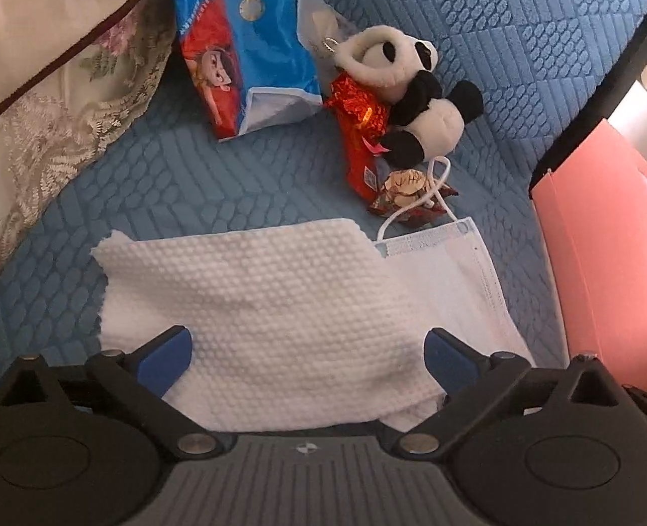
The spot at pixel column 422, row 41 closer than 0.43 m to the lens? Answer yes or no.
Yes

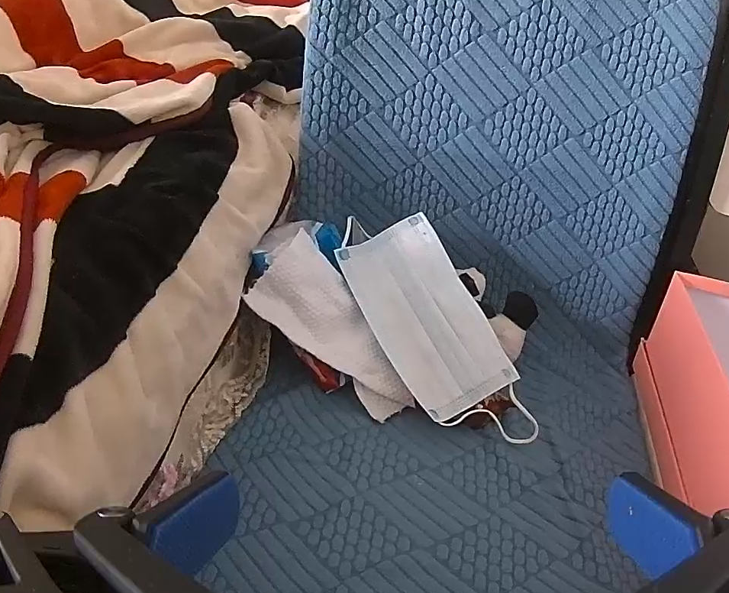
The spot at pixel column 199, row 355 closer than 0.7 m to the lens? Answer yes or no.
Yes

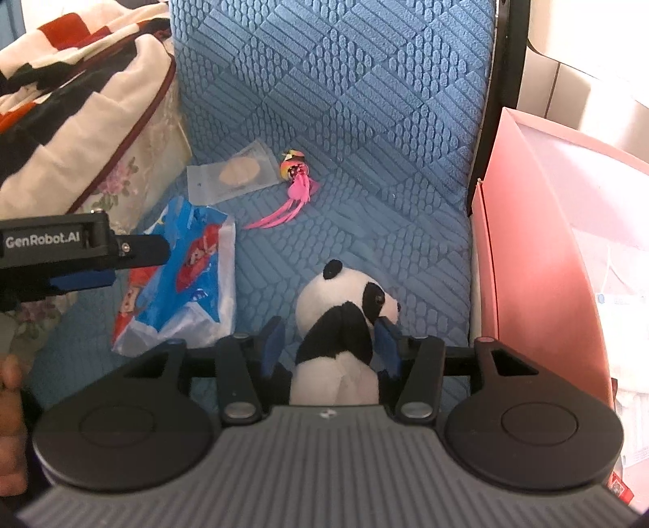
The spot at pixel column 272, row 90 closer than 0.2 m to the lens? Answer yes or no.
No

